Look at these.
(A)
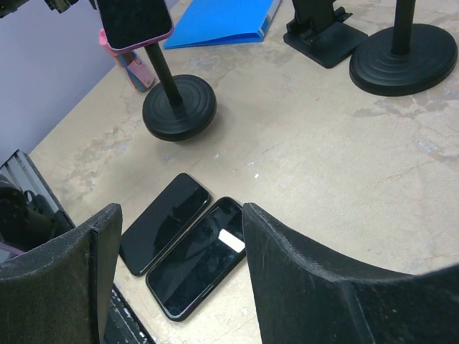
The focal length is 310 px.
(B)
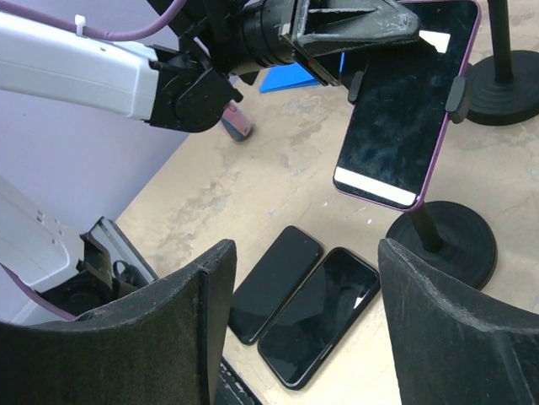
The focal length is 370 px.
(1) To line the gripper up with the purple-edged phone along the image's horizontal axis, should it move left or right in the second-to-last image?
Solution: left
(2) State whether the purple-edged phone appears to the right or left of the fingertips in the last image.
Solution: right
